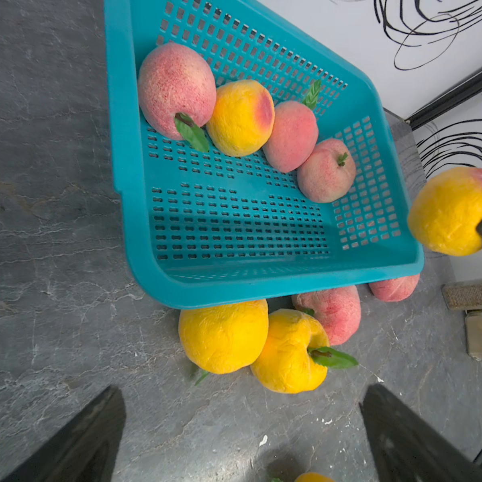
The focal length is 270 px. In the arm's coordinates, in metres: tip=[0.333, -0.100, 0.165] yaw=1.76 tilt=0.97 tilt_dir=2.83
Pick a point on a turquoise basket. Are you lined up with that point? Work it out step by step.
Turquoise basket: pixel (227, 238)
Spot straight below the gripper: (131, 369)
Offset right in the image ≈ 0.089 m
Offset up in the image ≈ 0.124 m
Image right, in the arm's axes = (cos(yaw), sin(yaw)) = (cos(1.76), sin(1.76)) = (-0.188, 0.982)
Image up, in the arm's axes = (-sin(yaw), cos(yaw)) = (-0.982, -0.188)
Move = offset right · image right + offset up · image up = 0.089 · (-0.188, 0.982) + 0.124 · (-0.982, -0.188) = (-0.139, 0.064) m
New position = tip + move = (0.333, -0.100) + (-0.139, 0.064) = (0.194, -0.036) m
Length of the move = √((-0.139)² + 0.064²) = 0.153 m
Lined up (within 0.02 m)? 0.153 ≥ 0.02, so no
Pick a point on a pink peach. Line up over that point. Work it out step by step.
Pink peach: pixel (177, 82)
Spot straight below the gripper: (131, 369)
Offset right in the image ≈ -0.007 m, after correcting for the viewing angle (in raw pixels, the point is right of the landing spot)
Offset up in the image ≈ 0.211 m
Image right, in the arm's axes = (cos(yaw), sin(yaw)) = (cos(1.76), sin(1.76)) = (-0.188, 0.982)
Image up, in the arm's axes = (-sin(yaw), cos(yaw)) = (-0.982, -0.188)
Move = offset right · image right + offset up · image up = -0.007 · (-0.188, 0.982) + 0.211 · (-0.982, -0.188) = (-0.206, -0.047) m
New position = tip + move = (0.333, -0.100) + (-0.206, -0.047) = (0.127, -0.147) m
Length of the move = √((-0.206)² + (-0.047)²) = 0.211 m
Lined up already (within 0.02 m)? 0.211 ≥ 0.02, so no
